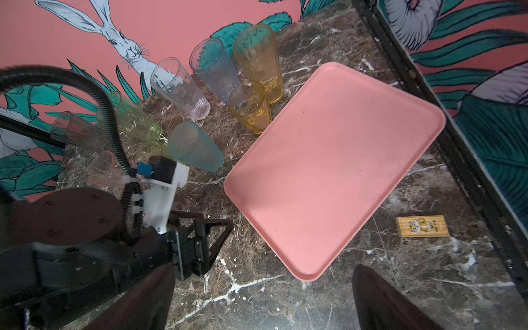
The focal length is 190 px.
Q1. Which would you need a bigger bag to carry, the pink tray @ (x=312, y=179) or the small yellow card @ (x=428, y=226)?
A1. The pink tray.

Q2. Would the pink tray @ (x=312, y=179) take up more room on the table than the small yellow card @ (x=428, y=226)?
A2. Yes.

